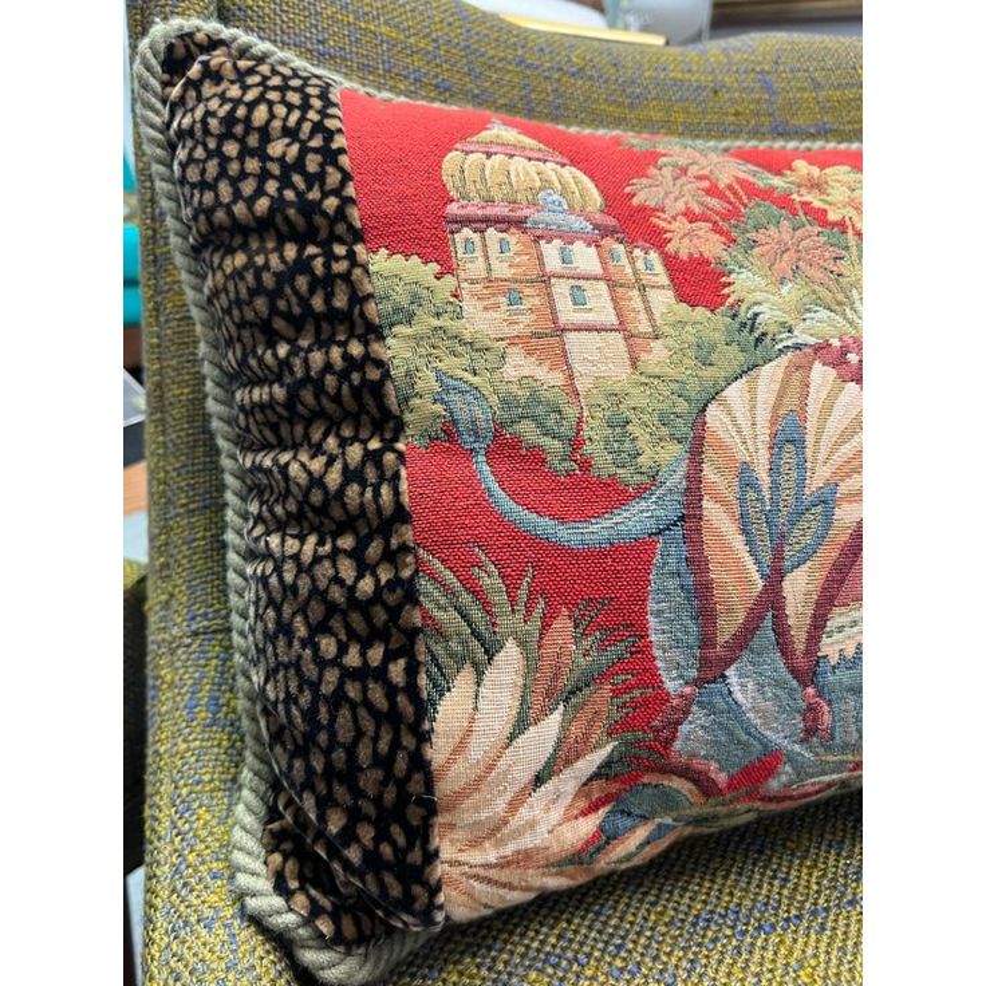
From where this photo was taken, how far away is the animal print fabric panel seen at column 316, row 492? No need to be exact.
40 cm
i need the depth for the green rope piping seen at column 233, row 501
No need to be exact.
45 cm
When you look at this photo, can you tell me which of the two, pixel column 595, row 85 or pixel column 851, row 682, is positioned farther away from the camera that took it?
pixel column 595, row 85
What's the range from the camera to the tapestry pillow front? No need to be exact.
39 cm
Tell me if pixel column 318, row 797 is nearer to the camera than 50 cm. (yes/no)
yes
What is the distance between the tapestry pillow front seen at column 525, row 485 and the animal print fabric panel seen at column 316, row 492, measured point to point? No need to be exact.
7 cm
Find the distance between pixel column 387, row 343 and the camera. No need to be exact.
39 cm
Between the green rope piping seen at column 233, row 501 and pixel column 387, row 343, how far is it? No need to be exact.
10 cm
